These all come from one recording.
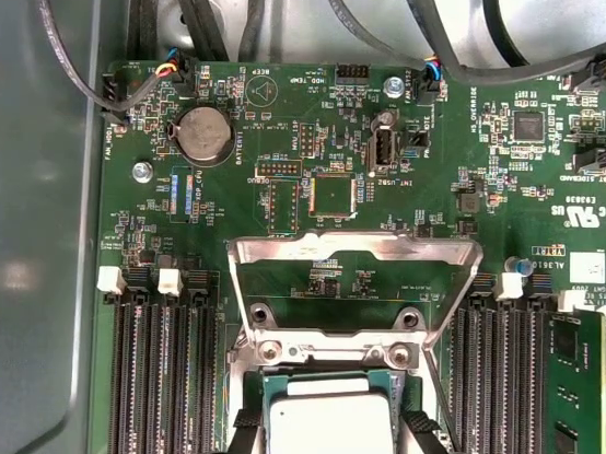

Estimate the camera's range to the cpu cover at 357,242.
roughly 16.2 cm

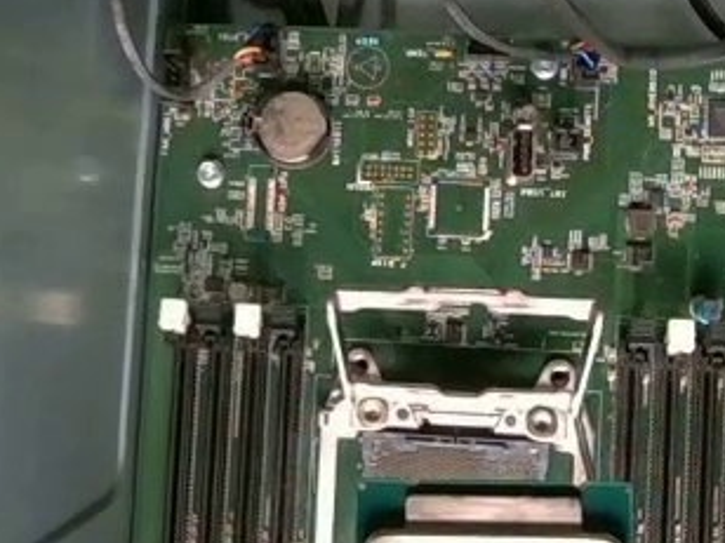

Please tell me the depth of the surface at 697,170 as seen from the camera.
roughly 25.6 cm

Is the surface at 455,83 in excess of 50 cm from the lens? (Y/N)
N

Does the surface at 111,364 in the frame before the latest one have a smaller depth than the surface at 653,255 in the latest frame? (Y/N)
Y

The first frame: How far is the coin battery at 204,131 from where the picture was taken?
roughly 16.1 cm

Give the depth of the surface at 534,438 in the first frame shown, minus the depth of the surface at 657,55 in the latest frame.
-9.3 cm

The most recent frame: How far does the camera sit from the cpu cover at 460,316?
roughly 26.4 cm

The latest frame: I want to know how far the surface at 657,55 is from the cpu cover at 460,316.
roughly 9.1 cm

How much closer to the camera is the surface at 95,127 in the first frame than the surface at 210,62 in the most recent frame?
10.8 cm

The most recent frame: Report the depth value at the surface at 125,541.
roughly 27.4 cm

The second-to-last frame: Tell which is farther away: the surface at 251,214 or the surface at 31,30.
the surface at 251,214

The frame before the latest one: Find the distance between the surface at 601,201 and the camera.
roughly 16.4 cm

